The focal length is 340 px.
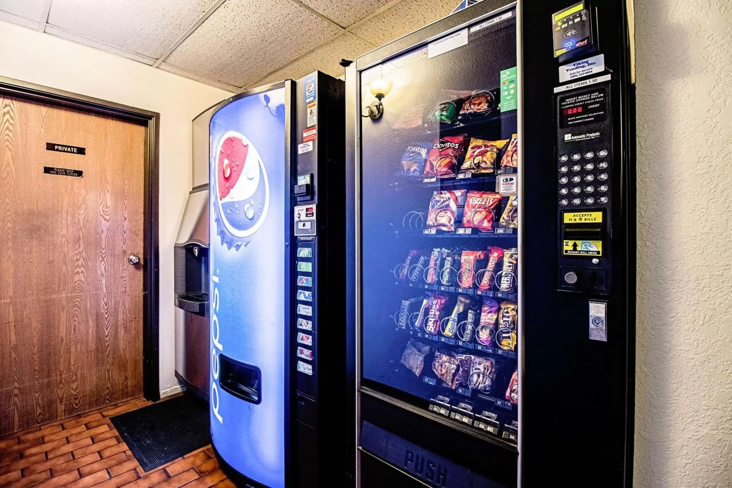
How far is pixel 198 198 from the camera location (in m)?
2.64

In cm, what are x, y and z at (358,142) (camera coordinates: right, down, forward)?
(-3, -38, 128)

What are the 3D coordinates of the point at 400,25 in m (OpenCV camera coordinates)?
(0.21, -1.32, 2.08)

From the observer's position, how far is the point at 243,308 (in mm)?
1603

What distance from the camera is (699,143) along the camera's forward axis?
2.81 ft

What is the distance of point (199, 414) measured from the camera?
249 cm

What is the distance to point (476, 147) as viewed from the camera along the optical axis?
1109 mm

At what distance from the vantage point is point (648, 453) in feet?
3.06

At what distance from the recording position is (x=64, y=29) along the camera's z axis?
6.95 ft

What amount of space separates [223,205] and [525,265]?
1.39m

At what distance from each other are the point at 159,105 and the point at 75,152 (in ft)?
2.19

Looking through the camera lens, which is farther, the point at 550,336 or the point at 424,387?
the point at 424,387

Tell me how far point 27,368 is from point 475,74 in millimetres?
3131

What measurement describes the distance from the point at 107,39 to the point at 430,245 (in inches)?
99.4

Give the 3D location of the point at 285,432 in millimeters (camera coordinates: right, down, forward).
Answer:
(-347, 810, 1483)

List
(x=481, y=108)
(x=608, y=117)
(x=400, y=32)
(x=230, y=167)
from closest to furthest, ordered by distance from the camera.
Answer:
(x=608, y=117)
(x=481, y=108)
(x=230, y=167)
(x=400, y=32)

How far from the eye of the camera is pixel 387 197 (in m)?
1.24

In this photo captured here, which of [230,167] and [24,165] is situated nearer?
[230,167]

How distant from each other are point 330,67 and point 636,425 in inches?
105

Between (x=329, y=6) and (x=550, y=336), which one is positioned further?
(x=329, y=6)

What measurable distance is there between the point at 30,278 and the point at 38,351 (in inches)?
19.4

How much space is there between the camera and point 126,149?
2605mm

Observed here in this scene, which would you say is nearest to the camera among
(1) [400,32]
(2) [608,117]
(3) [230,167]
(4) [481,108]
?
(2) [608,117]
